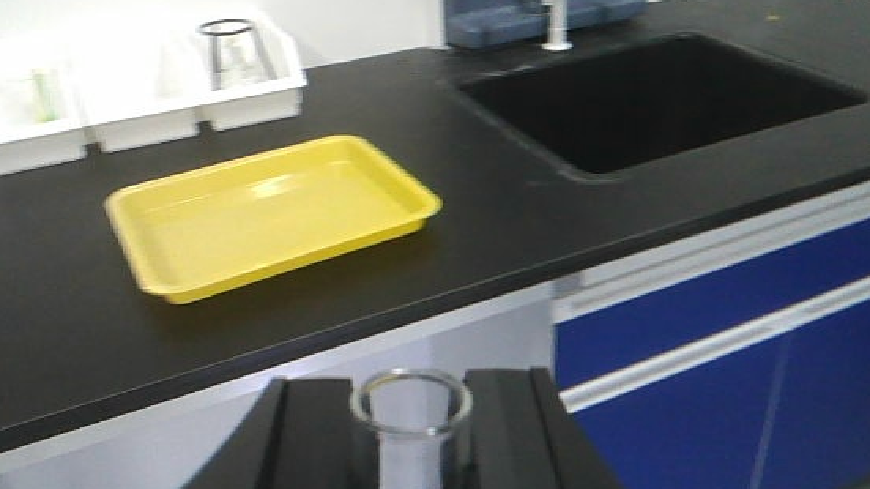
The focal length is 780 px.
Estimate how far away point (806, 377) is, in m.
1.170
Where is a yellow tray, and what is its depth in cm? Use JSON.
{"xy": [207, 231], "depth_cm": 91.1}
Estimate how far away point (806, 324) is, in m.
1.101
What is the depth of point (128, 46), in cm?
125.5
